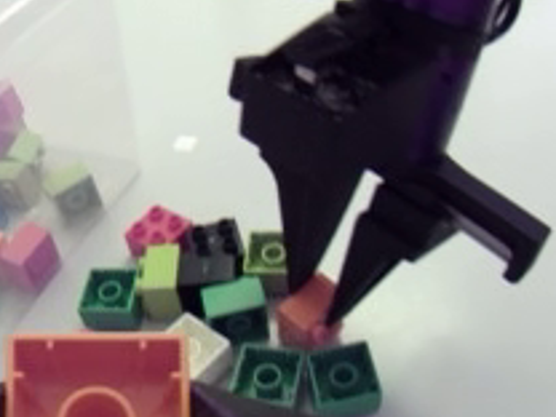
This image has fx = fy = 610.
I want to know how far the surface at (134, 228) is from the camera. [mm]
Answer: 369 mm.
Work out how far the surface at (212, 303) is from the camera's viewpoint. [mm]
Answer: 309 mm.
The surface at (471, 191) and the surface at (322, 354): which is further from the camera?
Answer: The surface at (322, 354).
The surface at (402, 12) is how far from the camera? [mm]
Answer: 209 mm.
Taking 140 mm as the threshold, is the surface at (57, 132) beyond it from the camera? Write 1 for yes and 0 for no.
Answer: 1
